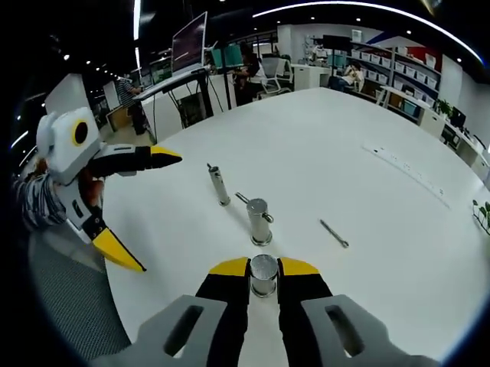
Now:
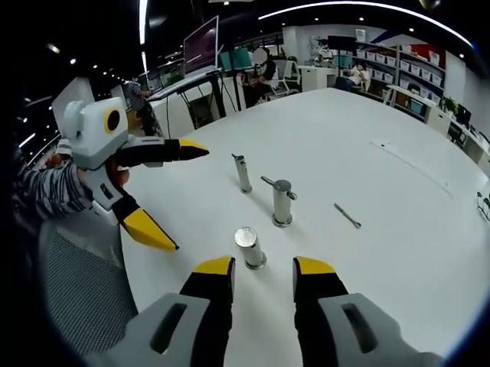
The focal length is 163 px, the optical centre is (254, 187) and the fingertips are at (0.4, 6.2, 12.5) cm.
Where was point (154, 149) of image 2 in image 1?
[126, 158]
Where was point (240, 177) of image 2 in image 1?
[217, 189]
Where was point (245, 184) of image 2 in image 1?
[222, 197]
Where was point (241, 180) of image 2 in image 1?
[218, 193]
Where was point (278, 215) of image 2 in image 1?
[256, 234]
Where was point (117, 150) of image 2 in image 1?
[89, 161]
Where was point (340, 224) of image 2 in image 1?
[326, 243]
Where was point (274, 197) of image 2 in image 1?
[250, 217]
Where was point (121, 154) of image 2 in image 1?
[93, 164]
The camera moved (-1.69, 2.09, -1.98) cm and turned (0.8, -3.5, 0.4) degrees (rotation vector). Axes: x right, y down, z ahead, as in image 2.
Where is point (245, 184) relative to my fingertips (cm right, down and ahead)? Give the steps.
Same point in image 1: (222, 197)
Lens distortion: small
With the camera's turn undone = (222, 197) rotated by (-0.8, 3.5, -0.4) degrees = (232, 199)
Disparity in y = 199 - 184 = 15 px
Pixels from centre = 199 - 187 = 12 px
Depth = (focal length · move down - pixels from centre · move ahead) / disparity = (163 · 2.09 - 12 · (-1.98)) / 15 = (340.67 - (-23.76)) / 15 = 364.43 / 15 = 24.3 cm
Right of the camera = (x - centre x) · depth / focal length = (245 - 254) · 24.3 / 163 = -1.3 cm
Down from the camera = (y - centre y) · depth / focal length = (184 - 187) · 24.3 / 163 = -0.4 cm
Offset = (right, down, depth) - fingertips = (-1.3, -0.4, 24.3) - (0.4, 6.2, 12.5) = (-1.7, -6.6, 11.8) cm
Between the fingers? no
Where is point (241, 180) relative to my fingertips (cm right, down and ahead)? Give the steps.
Same point in image 1: (218, 193)
Lens distortion: small
With the camera's turn undone = (218, 193) rotated by (-0.8, 3.5, -0.4) degrees = (228, 195)
Disparity in y = 195 - 180 = 15 px
Pixels from centre = 195 - 187 = 8 px
Depth = (focal length · move down - pixels from centre · move ahead) / disparity = (163 · 2.09 - 8 · (-1.98)) / 15 = (340.67 - (-15.84)) / 15 = 356.51 / 15 = 23.8 cm
Right of the camera ≈ -2.0 cm
Down from the camera ≈ -0.9 cm
Offset = (right, down, depth) - fingertips = (-2.0, -0.9, 23.8) - (0.4, 6.2, 12.5) = (-2.4, -7.1, 11.3) cm
Between the fingers? no
